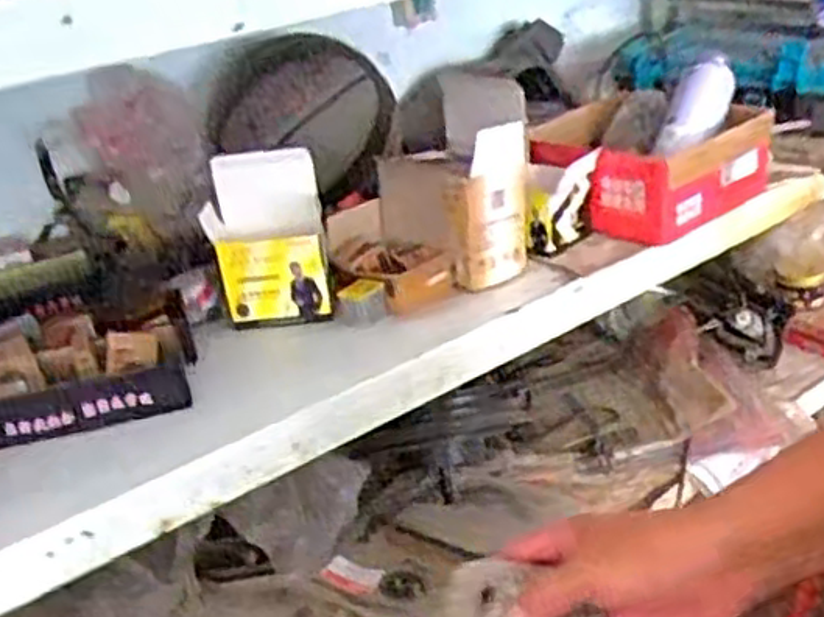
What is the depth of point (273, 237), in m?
0.948
